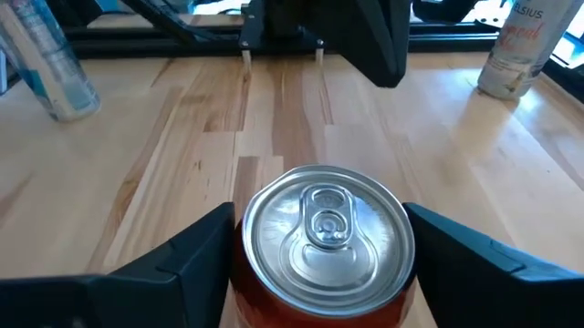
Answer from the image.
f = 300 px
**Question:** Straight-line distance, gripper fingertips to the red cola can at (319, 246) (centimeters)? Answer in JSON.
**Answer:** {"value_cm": 2.2}

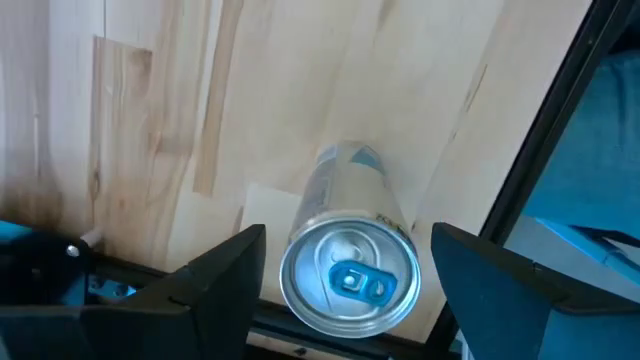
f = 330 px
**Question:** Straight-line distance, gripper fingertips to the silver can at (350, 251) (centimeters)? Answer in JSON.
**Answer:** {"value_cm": 0.6}

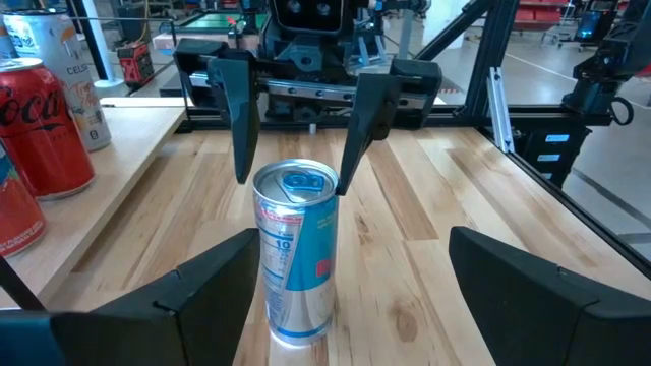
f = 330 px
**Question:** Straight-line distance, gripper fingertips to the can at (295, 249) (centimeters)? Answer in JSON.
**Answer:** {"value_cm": 9.0}

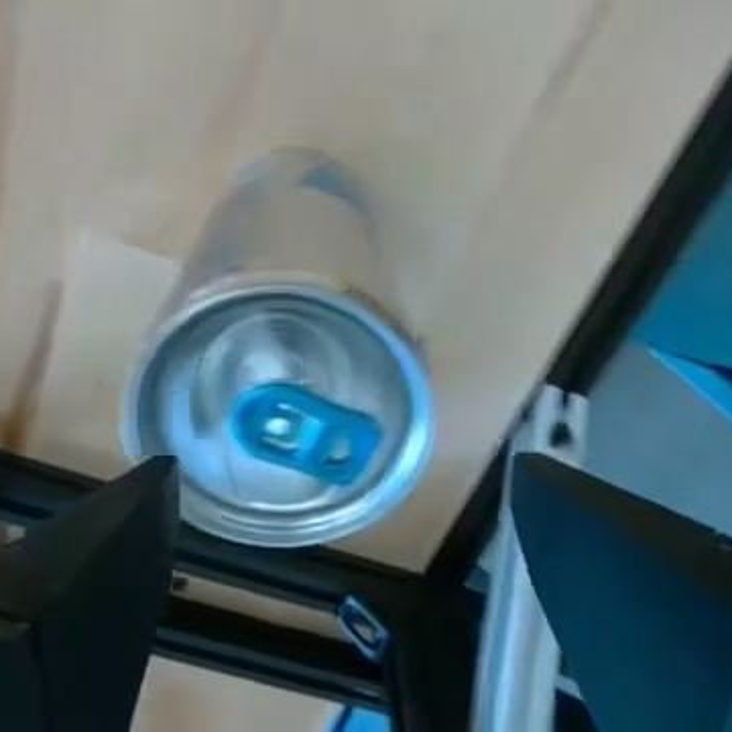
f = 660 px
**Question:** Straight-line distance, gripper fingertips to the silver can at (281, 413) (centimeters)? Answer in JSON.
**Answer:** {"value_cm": 1.7}

